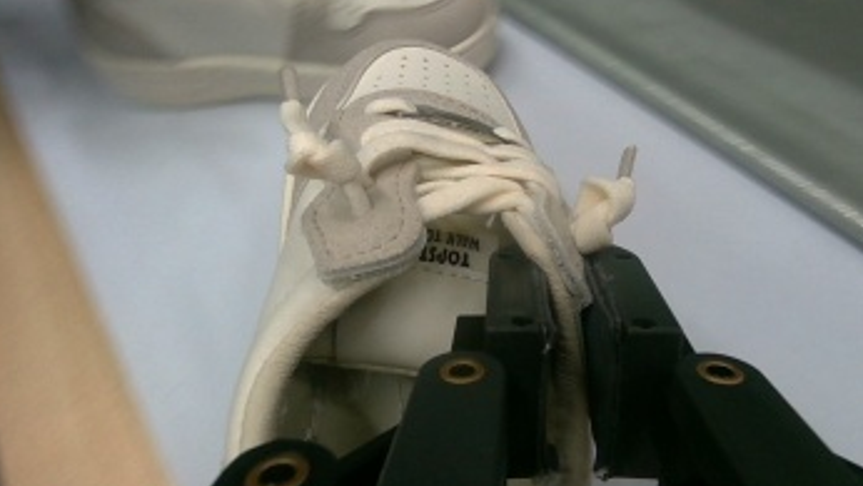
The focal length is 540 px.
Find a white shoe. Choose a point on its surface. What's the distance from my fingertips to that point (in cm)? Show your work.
Where the fingertips would meet: pixel (547, 305), depth ≈ 11.2 cm
White shoe: pixel (195, 31), depth ≈ 19.3 cm
Forward = object depth − fingertip depth = 19.3 − 11.2 = 8.1 cm
Right of the fingertips ≈ -12.0 cm
Down from the fingertips ≈ -9.3 cm
Straight-line distance = √(forward² + right² + down²) = √(8.1² + (-12.0)² + (-9.3)²) = 17.2 cm
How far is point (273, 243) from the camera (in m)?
0.180
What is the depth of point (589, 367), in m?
0.089
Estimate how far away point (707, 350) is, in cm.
15.7
